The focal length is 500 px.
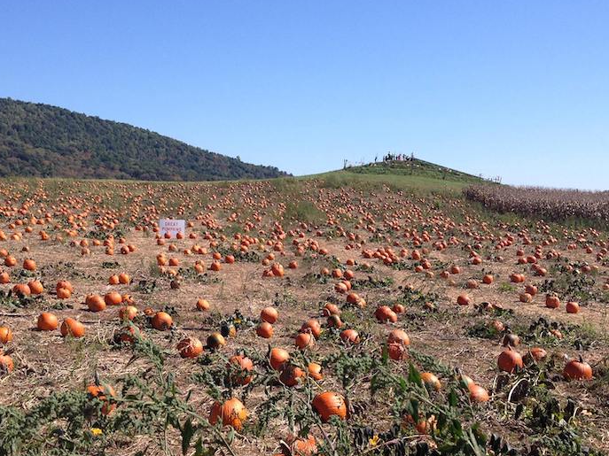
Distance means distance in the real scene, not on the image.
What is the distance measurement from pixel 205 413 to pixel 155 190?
29.1m

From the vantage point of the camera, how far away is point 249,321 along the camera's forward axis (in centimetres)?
747

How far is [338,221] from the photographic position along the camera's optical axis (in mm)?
24001

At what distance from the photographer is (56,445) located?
9.79 ft

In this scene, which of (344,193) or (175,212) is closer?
(175,212)

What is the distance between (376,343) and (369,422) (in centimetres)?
231

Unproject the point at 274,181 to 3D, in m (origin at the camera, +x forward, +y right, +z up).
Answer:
(39.38, -2.39, 3.60)

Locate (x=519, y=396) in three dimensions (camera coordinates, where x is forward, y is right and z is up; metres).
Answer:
(5.21, 2.21, -1.74)

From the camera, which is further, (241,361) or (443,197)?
(443,197)

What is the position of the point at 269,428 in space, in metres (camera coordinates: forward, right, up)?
(4.32, -0.31, -1.78)

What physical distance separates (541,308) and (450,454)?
29.5 feet

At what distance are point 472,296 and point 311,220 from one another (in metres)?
12.9

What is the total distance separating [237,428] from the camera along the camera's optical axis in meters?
4.17

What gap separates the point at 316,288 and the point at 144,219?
1222 cm

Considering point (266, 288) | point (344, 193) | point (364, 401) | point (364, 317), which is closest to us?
point (364, 401)

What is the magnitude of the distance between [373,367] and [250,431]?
1839 mm

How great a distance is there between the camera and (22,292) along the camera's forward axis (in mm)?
7864

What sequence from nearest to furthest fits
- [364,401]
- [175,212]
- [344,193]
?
[364,401]
[175,212]
[344,193]

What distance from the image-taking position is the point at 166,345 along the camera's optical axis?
6.37m

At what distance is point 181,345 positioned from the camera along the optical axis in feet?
19.7

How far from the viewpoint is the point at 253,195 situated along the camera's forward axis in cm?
3226

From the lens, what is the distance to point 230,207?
88.7 feet
